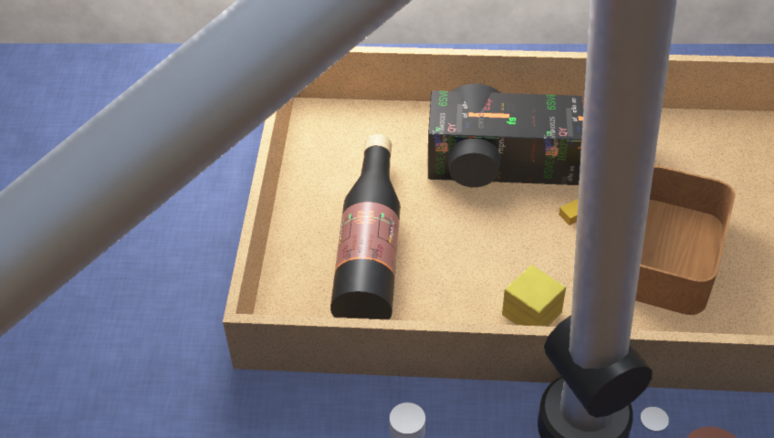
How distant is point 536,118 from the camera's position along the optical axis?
113.8cm

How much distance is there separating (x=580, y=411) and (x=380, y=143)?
0.391 m

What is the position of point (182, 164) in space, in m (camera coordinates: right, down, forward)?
(-0.087, -0.023, 0.447)

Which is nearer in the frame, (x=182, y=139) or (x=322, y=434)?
(x=182, y=139)

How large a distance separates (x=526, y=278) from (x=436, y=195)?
0.583 ft

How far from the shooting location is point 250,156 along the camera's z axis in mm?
1212

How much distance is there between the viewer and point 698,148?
1202mm

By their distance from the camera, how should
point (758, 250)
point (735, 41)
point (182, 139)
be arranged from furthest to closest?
point (735, 41) > point (758, 250) > point (182, 139)

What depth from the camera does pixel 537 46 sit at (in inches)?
52.57

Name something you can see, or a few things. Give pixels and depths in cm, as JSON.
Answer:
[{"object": "bottle", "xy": [368, 240], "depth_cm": 103.9}, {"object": "bin", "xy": [683, 240], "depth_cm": 110.5}]

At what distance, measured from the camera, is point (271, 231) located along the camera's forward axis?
1130mm

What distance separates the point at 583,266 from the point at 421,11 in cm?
75.3

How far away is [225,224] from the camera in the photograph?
1.142 metres

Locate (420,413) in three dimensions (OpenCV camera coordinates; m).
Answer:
(0.030, 0.175, 0.952)

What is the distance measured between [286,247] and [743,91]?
0.557 metres

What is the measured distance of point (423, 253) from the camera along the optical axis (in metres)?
1.105

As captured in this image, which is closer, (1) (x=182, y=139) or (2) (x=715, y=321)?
(1) (x=182, y=139)

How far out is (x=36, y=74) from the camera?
1.318m
